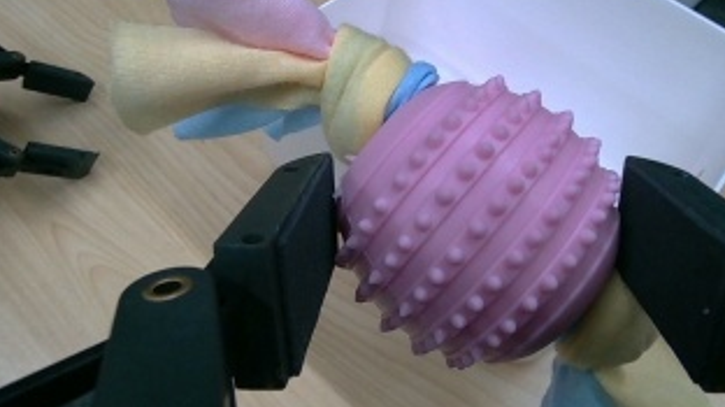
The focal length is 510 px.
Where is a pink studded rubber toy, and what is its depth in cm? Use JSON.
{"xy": [479, 191], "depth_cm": 8.8}
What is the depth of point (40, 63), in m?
0.356
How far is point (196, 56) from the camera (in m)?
0.100
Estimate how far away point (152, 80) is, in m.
0.098
